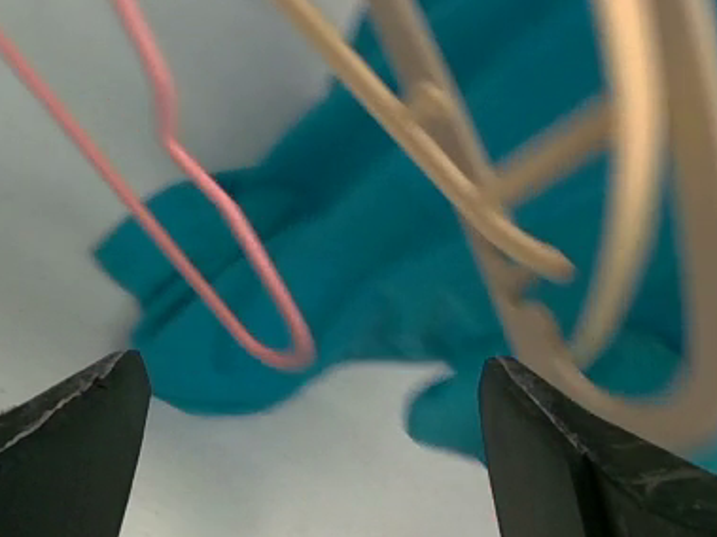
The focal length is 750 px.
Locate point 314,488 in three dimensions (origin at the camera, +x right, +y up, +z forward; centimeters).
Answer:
(-2.9, -14.8, 49.4)

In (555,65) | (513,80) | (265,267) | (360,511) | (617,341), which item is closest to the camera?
(617,341)

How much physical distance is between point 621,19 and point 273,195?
324 millimetres

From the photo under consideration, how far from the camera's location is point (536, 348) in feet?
0.810

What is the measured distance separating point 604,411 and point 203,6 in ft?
1.533

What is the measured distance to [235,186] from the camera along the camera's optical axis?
1.696 feet

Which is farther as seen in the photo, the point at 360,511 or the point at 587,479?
the point at 360,511

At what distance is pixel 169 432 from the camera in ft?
1.517

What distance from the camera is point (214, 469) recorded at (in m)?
0.468

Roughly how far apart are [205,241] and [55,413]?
0.391 m

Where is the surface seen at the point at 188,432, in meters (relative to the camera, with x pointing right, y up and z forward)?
(-0.109, -0.104, 0.468)

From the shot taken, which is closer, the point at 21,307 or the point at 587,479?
the point at 587,479

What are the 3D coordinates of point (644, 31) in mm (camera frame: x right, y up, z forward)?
(65, 54, 171)

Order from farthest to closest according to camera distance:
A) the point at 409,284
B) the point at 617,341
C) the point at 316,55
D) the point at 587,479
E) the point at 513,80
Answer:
1. the point at 316,55
2. the point at 409,284
3. the point at 513,80
4. the point at 617,341
5. the point at 587,479

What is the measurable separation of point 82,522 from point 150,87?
1.506 feet

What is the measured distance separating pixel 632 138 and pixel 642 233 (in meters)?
0.029

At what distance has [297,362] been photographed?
39.7 cm

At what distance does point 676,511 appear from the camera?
7.1 cm

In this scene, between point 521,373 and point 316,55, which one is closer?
point 521,373

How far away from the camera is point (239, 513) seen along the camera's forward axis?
466 mm

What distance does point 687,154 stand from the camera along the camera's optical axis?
179mm

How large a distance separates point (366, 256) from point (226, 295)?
4.61 inches

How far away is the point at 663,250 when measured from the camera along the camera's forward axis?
246mm
